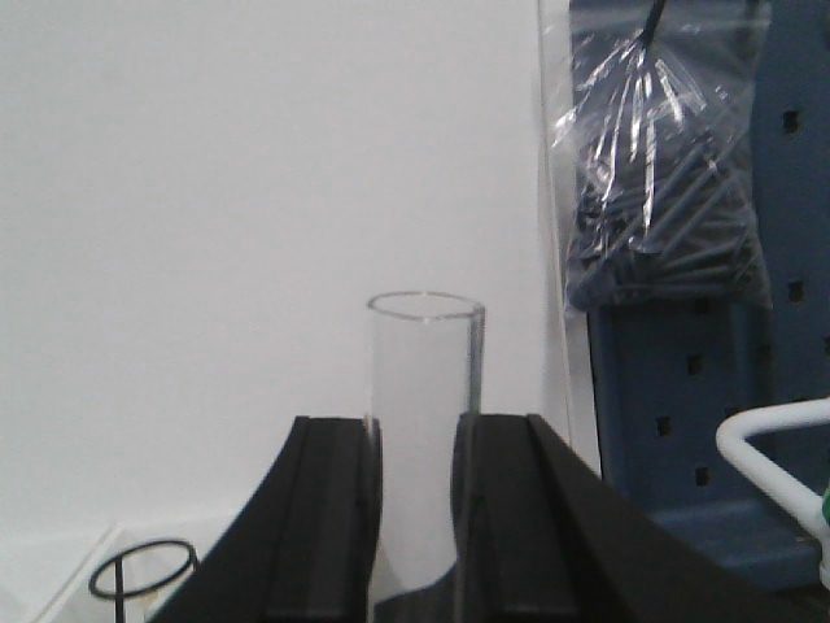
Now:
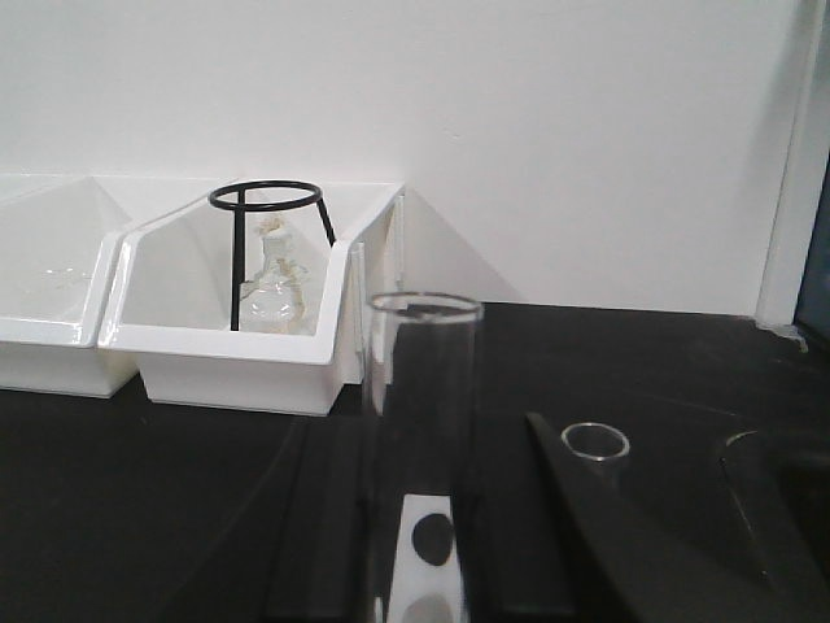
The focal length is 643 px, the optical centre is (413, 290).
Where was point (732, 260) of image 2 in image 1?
hidden
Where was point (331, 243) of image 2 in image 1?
hidden
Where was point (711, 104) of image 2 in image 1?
[503, 397]
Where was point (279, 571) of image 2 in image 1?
on the gripper
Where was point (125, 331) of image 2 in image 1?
out of view
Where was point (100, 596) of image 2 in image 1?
out of view
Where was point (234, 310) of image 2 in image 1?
out of view
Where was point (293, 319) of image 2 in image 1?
out of view
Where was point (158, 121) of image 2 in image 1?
[29, 478]
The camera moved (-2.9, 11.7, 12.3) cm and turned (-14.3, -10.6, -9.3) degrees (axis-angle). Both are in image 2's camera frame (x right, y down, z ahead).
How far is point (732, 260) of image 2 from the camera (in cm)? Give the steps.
In image 1: hidden, so can't triangulate
Depth by eye ≈ 55.5 cm
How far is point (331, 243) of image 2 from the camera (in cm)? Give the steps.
In image 1: hidden, so can't triangulate
Depth by eye ≈ 50.2 cm
